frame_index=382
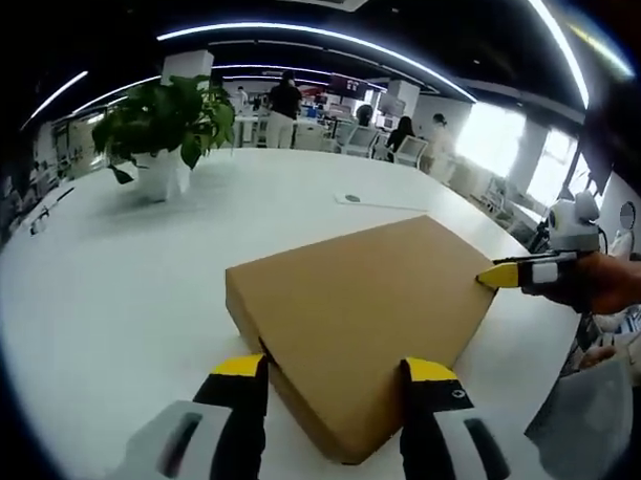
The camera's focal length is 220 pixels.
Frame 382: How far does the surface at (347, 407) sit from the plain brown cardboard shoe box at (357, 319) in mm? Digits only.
55

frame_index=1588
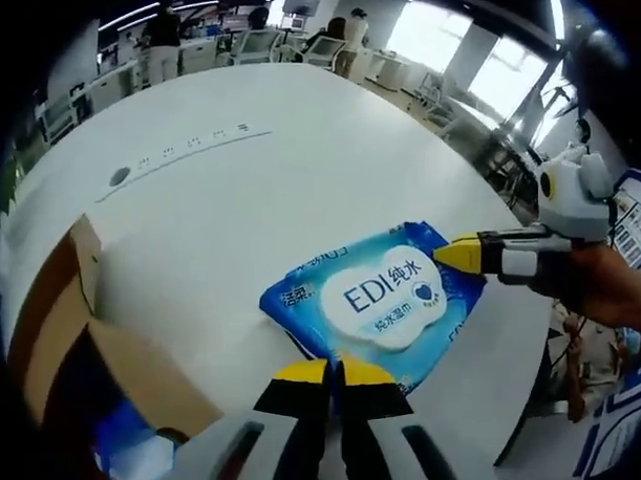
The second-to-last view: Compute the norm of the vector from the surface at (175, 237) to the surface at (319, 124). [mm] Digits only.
3094

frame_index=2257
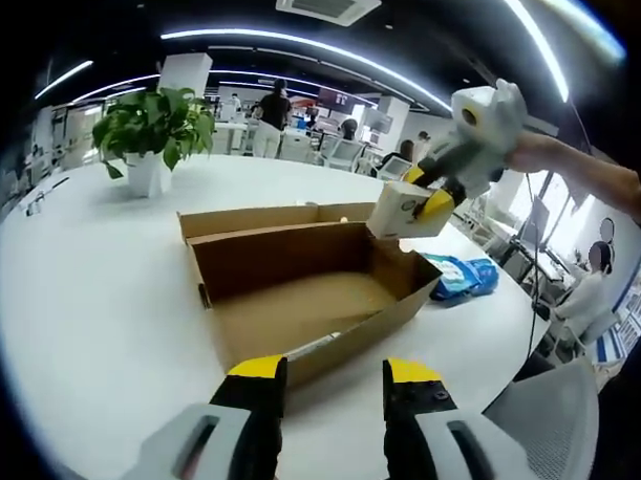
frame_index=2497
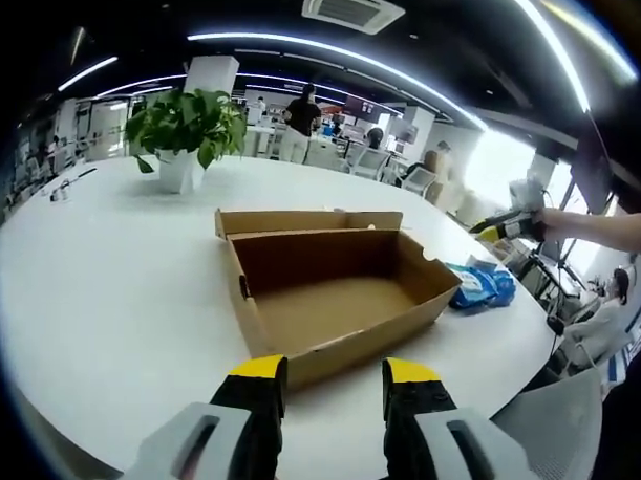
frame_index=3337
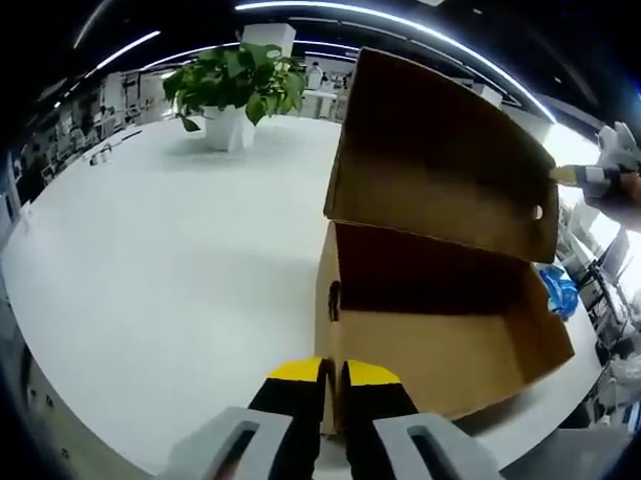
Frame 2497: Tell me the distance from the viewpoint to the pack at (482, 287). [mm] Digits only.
389

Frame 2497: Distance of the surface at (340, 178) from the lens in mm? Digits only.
995

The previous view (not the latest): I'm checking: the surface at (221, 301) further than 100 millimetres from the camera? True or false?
true

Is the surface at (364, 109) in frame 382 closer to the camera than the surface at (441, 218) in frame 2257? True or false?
false

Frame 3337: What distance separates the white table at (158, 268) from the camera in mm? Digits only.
218

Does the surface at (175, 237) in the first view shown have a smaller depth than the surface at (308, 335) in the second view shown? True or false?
false

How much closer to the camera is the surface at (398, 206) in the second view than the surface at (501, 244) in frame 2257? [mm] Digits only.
1398

